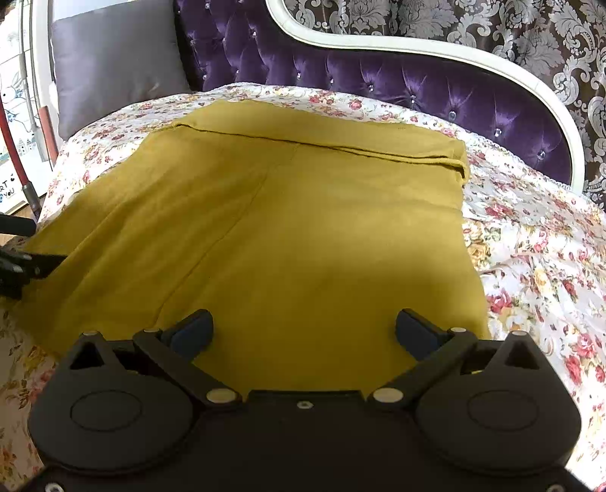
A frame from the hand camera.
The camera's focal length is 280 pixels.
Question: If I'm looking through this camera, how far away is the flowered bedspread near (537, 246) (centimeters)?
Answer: 21.6 centimeters.

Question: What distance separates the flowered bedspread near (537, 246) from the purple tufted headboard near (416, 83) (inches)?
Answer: 15.9 inches.

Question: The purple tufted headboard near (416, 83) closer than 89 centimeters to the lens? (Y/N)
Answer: Y.

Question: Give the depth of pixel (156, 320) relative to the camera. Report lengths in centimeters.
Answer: 13.2 centimeters.

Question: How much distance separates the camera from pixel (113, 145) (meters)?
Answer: 0.348 meters.

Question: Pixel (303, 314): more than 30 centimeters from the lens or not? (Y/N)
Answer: N.

